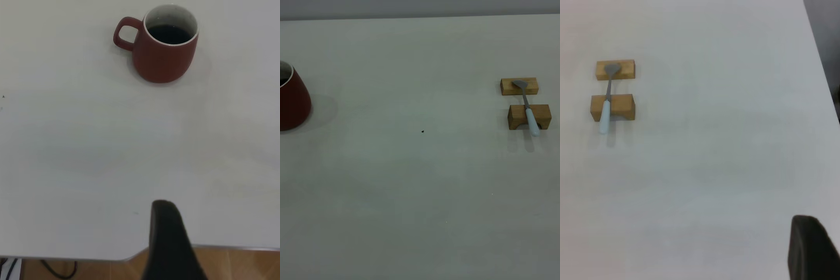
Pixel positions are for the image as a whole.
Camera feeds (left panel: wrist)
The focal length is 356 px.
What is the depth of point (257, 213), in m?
0.483
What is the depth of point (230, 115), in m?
0.549
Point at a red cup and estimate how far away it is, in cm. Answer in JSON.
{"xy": [163, 55], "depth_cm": 49.7}
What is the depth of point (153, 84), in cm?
57.1
